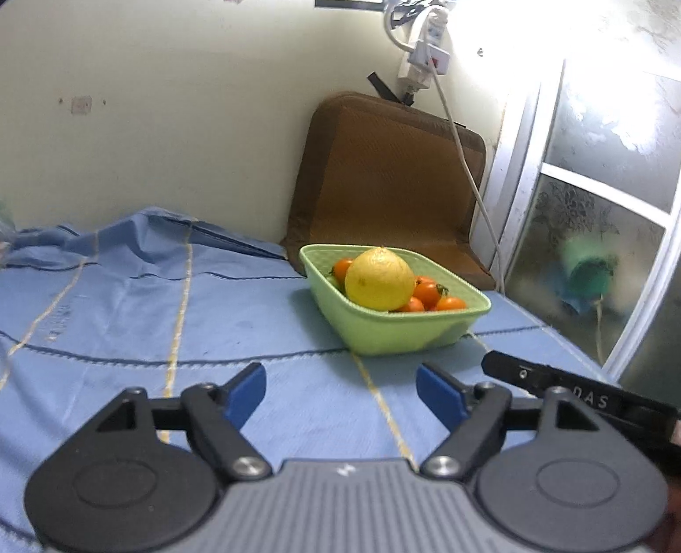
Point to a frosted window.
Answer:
(602, 209)

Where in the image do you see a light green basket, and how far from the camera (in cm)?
(408, 337), 28.4 cm

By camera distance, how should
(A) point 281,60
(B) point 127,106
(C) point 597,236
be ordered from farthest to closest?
(C) point 597,236, (A) point 281,60, (B) point 127,106

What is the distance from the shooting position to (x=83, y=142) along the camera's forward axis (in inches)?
13.15

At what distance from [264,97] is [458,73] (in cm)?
36.4

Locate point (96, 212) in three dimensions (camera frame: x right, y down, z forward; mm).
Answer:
(-367, -101, 387)

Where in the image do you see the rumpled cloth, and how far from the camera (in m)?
(117,298), 0.286 m

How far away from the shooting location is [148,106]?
35.7cm

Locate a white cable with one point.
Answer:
(466, 167)

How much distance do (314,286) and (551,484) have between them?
30.7 centimetres

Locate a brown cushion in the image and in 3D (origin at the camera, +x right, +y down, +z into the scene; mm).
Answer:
(390, 174), at (83, -171, 523)

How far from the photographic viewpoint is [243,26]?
1.158ft

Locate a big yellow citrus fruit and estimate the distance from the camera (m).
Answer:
(379, 278), 0.292 m

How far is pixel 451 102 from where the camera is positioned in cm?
53.0

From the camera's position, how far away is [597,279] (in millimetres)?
467

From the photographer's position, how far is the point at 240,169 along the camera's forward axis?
456 millimetres

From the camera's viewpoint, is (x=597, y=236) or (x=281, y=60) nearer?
(x=281, y=60)

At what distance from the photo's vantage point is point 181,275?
0.363 metres

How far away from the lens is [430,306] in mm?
346

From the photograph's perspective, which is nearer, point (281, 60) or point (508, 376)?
point (508, 376)

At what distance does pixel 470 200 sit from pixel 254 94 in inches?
18.03

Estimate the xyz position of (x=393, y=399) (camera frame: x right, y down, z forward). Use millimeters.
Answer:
(41, 96, 243)

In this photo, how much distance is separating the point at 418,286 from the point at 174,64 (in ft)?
1.456
